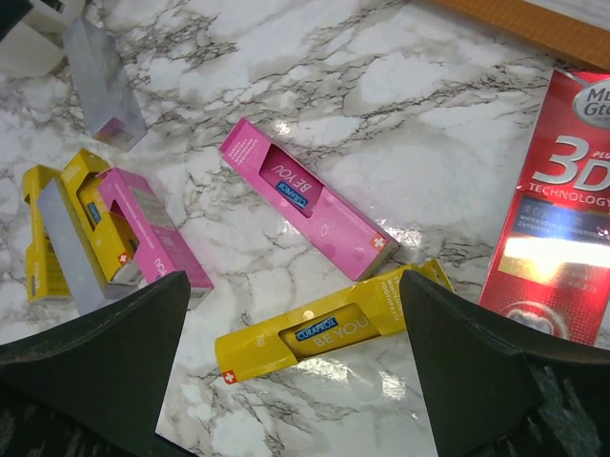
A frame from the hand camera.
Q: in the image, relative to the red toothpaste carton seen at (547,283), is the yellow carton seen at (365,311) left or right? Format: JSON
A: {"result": "left"}
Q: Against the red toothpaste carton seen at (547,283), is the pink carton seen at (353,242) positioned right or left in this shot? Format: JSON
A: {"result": "left"}
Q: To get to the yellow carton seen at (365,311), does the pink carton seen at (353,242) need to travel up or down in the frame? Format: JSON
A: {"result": "down"}
